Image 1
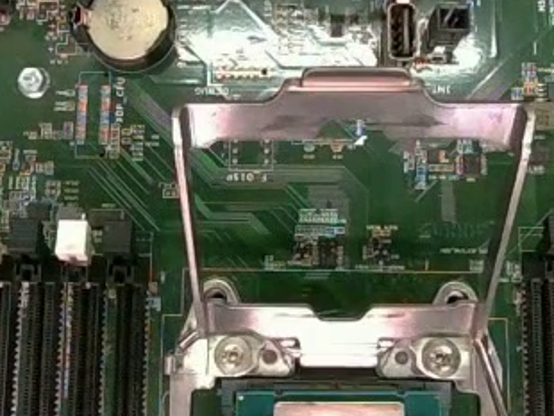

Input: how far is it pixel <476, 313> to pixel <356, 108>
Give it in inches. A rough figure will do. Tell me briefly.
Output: Roughly 3 inches.
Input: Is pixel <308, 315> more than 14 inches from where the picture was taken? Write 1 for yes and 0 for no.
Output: 0
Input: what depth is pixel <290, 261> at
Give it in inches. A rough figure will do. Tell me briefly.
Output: 7 inches.
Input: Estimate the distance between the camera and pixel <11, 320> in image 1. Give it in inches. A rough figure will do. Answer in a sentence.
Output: It's 6 inches away.
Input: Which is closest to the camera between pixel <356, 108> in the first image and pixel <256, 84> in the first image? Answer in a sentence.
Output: Pixel <356, 108> in the first image is nearer the lens.
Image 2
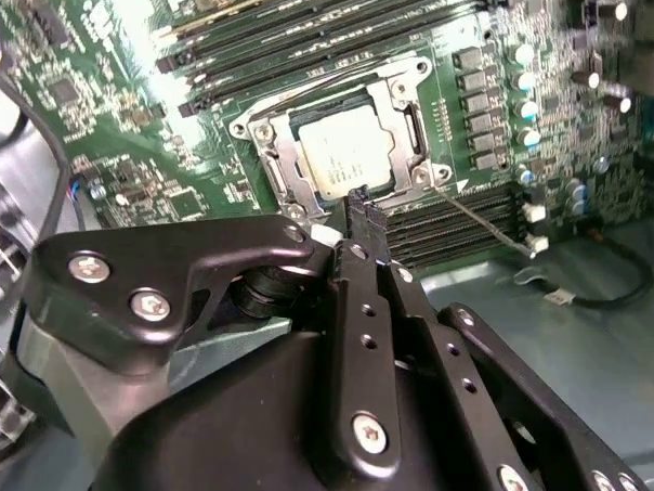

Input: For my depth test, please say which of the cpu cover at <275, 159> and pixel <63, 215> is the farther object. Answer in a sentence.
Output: Pixel <63, 215> sits farther back.
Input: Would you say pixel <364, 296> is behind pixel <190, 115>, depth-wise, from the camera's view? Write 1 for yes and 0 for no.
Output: 0
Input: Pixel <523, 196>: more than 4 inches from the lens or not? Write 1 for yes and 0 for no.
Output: 1
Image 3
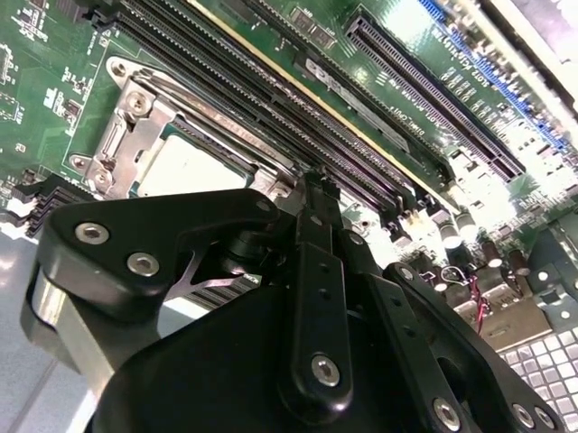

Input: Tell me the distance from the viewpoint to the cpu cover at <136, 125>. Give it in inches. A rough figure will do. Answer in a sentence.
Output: The depth is 6 inches.
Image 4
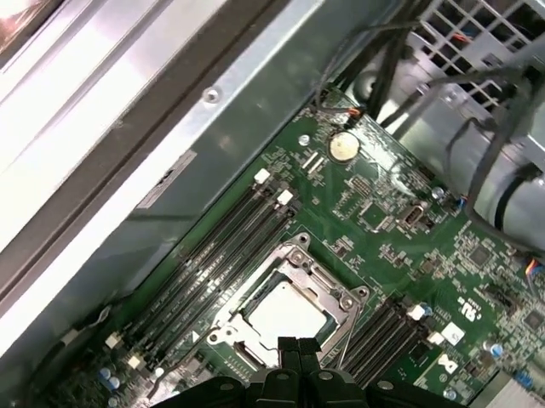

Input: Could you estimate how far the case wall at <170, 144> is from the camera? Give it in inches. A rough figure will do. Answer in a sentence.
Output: The camera is 4 inches from the case wall at <170, 144>.
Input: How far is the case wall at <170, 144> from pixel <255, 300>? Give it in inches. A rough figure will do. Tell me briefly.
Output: Just about 6 inches.
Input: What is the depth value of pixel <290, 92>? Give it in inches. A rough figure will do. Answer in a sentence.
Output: Pixel <290, 92> sits about 7 inches away.
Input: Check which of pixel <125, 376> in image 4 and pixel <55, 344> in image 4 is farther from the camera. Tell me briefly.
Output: Probably pixel <125, 376> in image 4.
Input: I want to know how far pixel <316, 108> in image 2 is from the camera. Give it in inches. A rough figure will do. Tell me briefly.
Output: Roughly 8 inches.
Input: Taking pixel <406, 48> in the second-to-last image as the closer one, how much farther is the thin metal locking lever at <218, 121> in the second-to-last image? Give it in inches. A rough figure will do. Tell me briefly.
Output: 1 inch behind.
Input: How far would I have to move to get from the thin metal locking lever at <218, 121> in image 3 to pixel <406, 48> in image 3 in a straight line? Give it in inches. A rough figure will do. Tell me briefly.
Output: About 3 inches, straight-line.
